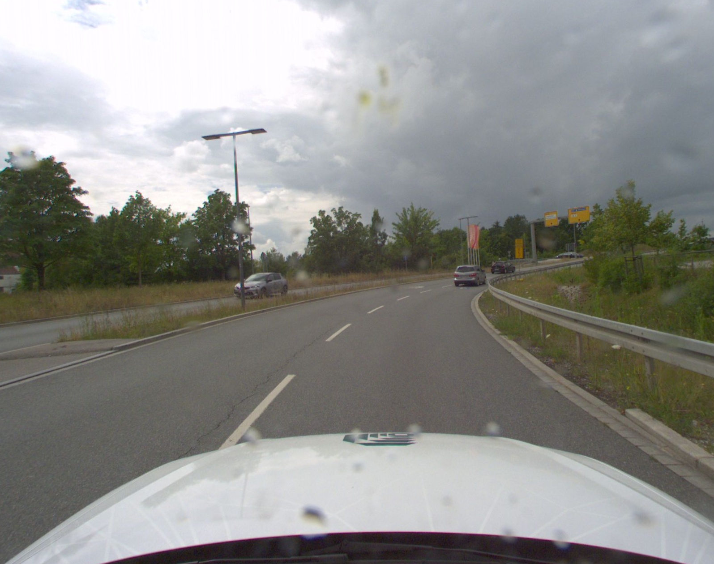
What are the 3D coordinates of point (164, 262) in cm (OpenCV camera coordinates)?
(-1823, -182, 4205)

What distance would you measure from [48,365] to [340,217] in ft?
150

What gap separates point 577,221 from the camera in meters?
59.0

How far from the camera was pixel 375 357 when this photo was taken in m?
7.65

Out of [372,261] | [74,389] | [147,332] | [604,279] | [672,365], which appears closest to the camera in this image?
[672,365]

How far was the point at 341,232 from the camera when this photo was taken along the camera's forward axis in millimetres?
53314

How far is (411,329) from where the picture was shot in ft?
36.0

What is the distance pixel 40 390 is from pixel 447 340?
6.93 meters

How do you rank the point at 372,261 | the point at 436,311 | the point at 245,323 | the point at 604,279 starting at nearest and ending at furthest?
the point at 245,323
the point at 436,311
the point at 604,279
the point at 372,261

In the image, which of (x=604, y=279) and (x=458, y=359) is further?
(x=604, y=279)

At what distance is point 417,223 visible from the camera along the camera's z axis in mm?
63236

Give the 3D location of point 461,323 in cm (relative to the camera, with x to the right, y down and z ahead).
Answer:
(300, 115, 1219)

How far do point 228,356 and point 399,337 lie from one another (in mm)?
3702

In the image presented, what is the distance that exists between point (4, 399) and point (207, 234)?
38640 mm

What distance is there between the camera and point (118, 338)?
10.3 meters

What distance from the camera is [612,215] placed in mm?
20740

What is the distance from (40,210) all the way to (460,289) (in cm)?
3172

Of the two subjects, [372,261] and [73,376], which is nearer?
[73,376]

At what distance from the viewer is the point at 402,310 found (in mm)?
16134

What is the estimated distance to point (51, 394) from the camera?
569 cm

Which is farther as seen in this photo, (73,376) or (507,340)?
(507,340)

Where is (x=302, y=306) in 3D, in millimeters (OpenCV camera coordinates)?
(-2155, 973, 17941)

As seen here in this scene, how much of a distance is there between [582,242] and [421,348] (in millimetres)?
26286
